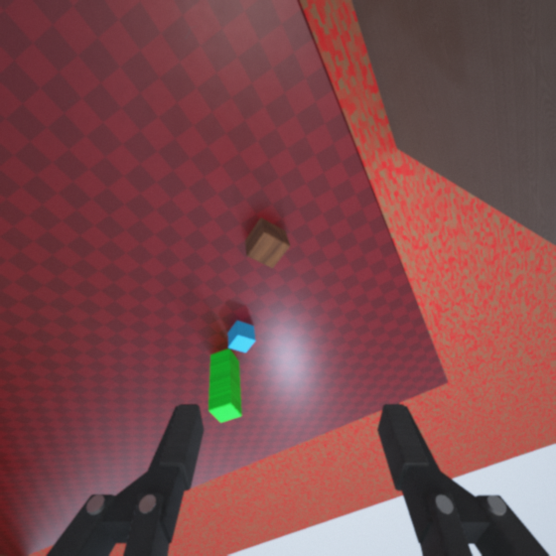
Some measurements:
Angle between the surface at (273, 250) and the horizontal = 0 deg
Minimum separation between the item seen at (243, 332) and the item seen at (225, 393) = 0.024 meters
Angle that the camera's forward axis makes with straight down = 38 deg
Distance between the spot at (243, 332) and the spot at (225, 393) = 0.070 meters
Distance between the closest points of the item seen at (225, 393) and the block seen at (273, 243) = 0.148 meters
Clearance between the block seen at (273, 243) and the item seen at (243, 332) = 0.099 meters
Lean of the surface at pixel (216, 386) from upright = 0 deg
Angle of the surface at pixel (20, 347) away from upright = 90 deg
